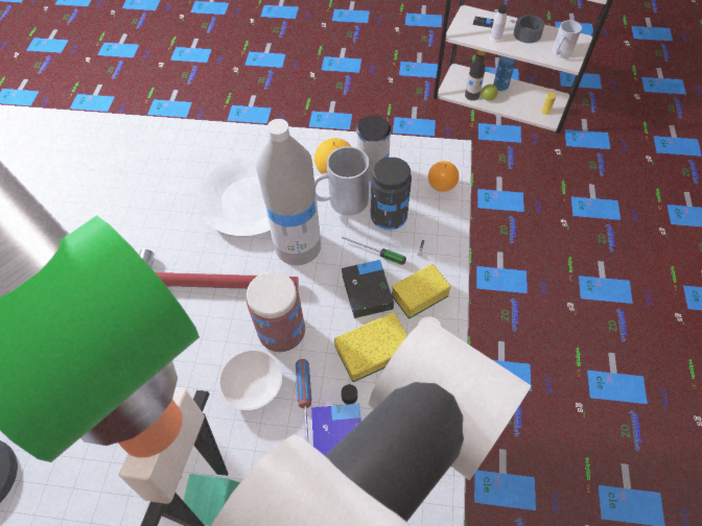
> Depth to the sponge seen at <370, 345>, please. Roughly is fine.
~38 inches
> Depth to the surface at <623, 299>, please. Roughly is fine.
~76 inches
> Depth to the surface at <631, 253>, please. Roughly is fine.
~80 inches
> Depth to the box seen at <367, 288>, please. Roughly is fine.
~40 inches
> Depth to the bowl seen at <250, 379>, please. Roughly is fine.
~38 inches
